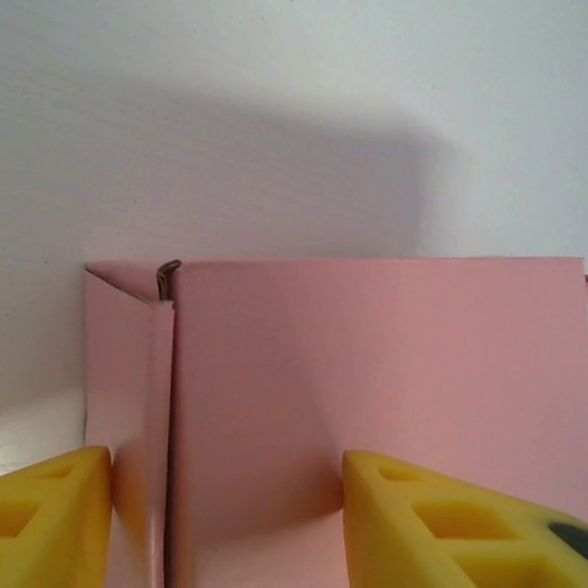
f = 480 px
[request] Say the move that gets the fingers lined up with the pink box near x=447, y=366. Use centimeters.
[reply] Jog 5.0 centimetres to the right and 0.7 centimetres up.
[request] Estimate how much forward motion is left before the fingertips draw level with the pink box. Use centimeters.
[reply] Approx. 2.5 centimetres.
